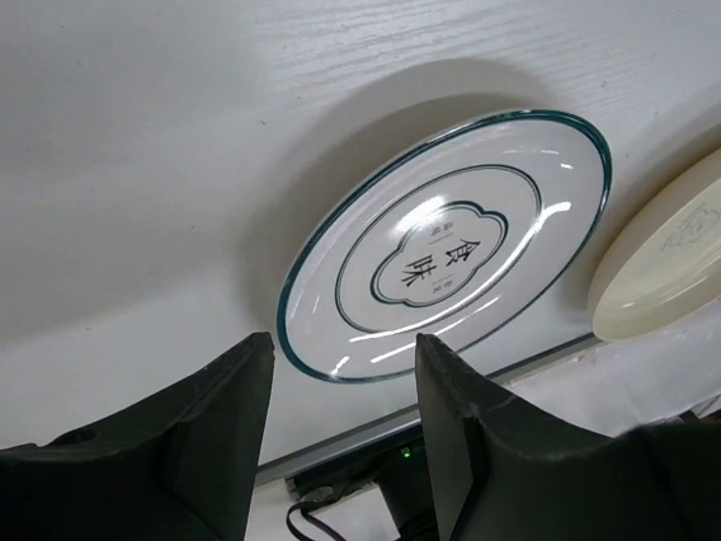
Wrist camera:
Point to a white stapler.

Can't see any white stapler.

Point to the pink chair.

Can't see any pink chair.

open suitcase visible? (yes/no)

No.

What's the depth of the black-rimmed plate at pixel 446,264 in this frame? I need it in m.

0.261

